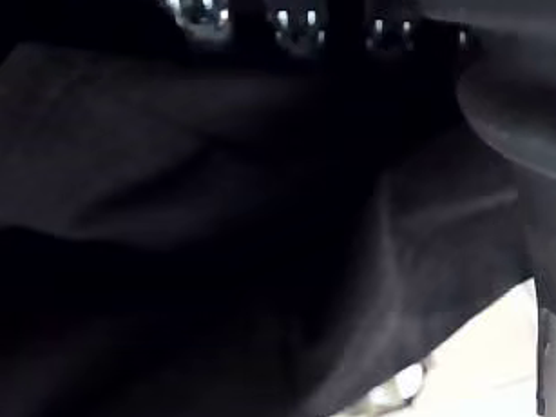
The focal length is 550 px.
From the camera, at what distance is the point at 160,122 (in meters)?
0.130

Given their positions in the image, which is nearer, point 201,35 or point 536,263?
point 536,263

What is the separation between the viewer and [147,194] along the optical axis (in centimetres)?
13.4

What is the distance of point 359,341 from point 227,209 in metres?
0.046

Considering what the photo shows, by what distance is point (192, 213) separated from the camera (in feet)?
0.433

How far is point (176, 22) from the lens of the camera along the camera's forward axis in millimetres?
123

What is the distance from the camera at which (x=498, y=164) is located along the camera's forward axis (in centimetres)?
9.1

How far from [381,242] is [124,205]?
6.9 centimetres

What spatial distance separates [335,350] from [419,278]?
28 mm

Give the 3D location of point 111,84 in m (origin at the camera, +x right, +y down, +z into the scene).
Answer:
(-0.038, -0.029, 0.133)

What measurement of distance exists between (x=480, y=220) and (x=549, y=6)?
0.170 ft

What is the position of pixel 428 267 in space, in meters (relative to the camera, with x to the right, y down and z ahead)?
(0.037, 0.014, 0.131)

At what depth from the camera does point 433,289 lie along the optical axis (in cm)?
13.4

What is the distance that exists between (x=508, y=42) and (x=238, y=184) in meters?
0.078

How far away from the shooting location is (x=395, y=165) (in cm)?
10.3

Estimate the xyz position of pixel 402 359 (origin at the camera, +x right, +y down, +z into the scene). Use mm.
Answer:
(32, 39, 140)

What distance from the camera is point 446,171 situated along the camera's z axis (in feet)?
0.314

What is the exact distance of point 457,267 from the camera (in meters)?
0.130

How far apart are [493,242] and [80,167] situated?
9.8 cm
